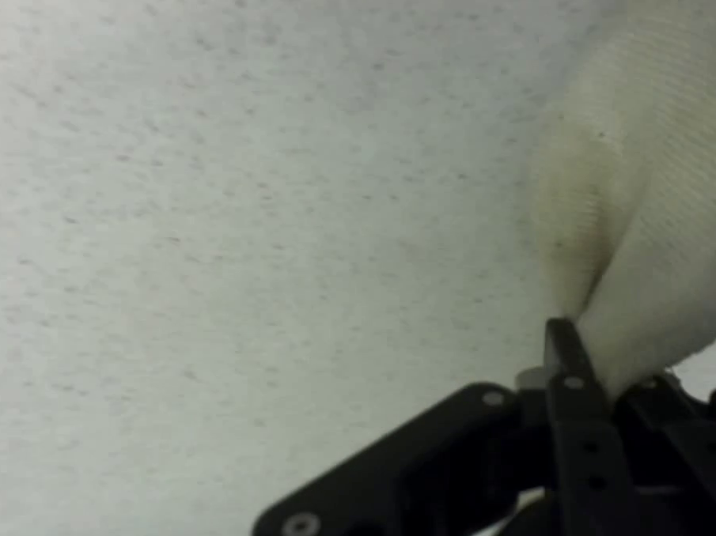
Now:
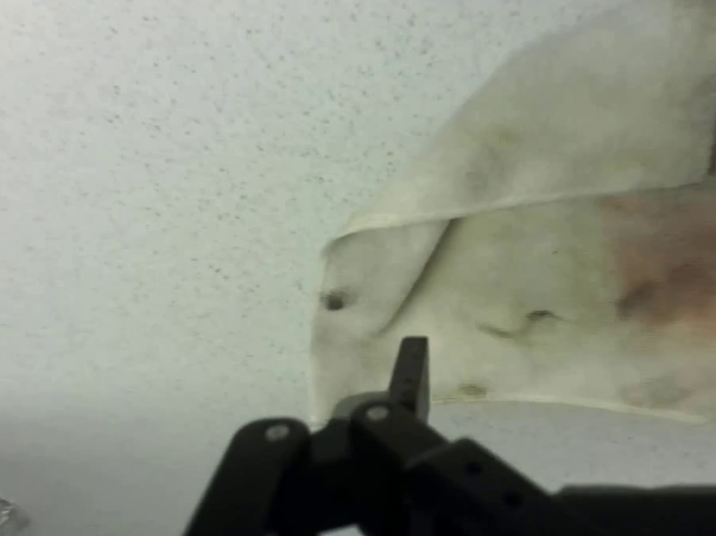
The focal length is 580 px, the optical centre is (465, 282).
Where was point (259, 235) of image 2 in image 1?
[121, 335]
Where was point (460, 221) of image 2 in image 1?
moved
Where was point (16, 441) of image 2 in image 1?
out of view
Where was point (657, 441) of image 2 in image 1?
hidden
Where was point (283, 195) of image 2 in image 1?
[139, 278]
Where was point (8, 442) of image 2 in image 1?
out of view
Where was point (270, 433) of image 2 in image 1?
on the gripper
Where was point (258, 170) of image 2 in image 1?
[91, 255]
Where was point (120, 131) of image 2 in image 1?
out of view
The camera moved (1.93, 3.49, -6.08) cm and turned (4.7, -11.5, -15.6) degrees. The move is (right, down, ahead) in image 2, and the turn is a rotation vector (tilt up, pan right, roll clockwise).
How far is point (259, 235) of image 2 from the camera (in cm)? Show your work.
In image 1: (121, 335)
Lens distortion: small
With the camera's turn undone = (121, 335) rotated by (-4.7, 11.5, 15.6) degrees = (254, 304)
Shift in y = 304 - 235 = 69 px
Pixels from centre = 304 - 282 = 22 px
Depth = (focal length * move down - pixels from centre * move ahead) / shift = (580 * 3.49 - 22 * (-6.08)) / 69 = (2024.2 - (-133.76)) / 69 = 2157.96 / 69 = 31.3 cm
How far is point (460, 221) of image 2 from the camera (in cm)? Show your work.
In image 1: it moved, so can't triangulate
Depth by eye ~ 28.2 cm
